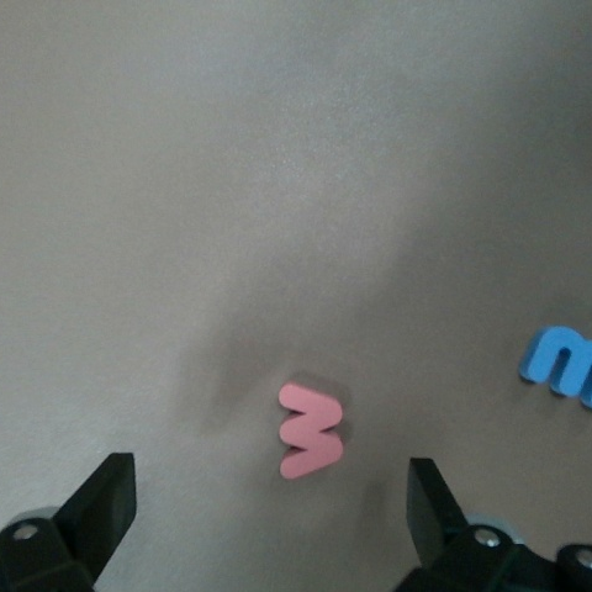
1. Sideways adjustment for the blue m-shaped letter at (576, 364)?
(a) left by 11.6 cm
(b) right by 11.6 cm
(b)
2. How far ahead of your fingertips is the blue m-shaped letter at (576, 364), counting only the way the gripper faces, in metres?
0.022 m
